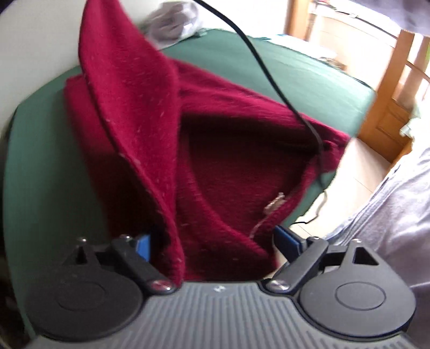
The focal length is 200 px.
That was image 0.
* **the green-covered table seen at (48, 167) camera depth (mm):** 223
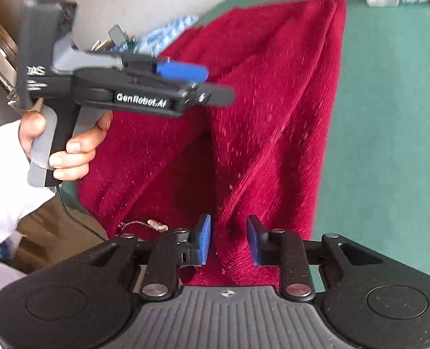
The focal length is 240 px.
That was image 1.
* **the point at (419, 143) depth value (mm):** 156
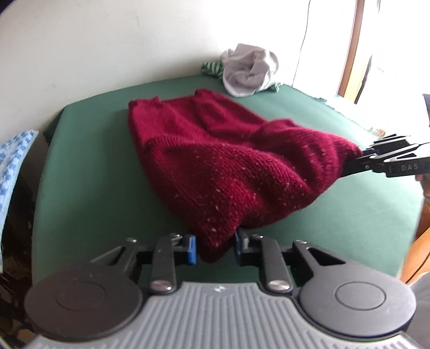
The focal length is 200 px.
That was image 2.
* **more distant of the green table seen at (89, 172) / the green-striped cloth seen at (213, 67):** green-striped cloth
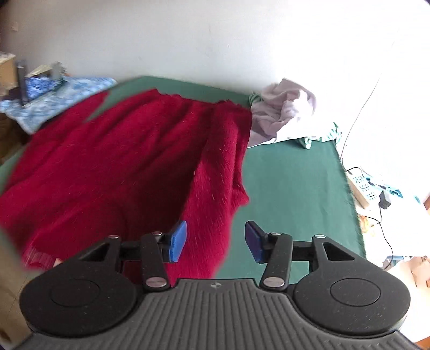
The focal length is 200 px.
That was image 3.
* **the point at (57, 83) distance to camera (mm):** 644
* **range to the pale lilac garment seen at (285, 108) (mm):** 456
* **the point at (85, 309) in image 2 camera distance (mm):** 43
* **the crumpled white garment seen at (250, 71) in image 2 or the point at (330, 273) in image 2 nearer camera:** point at (330, 273) in image 2
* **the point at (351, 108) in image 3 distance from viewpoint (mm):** 644
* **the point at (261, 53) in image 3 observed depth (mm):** 634
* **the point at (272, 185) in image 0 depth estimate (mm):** 190
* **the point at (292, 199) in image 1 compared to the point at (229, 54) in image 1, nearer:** point at (292, 199) in image 1
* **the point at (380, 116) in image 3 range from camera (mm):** 606
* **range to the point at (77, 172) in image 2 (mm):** 250
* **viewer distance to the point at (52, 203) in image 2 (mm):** 199
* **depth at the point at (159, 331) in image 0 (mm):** 39
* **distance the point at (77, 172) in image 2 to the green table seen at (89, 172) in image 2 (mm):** 23
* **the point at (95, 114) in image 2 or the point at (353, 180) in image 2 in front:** point at (353, 180) in image 2
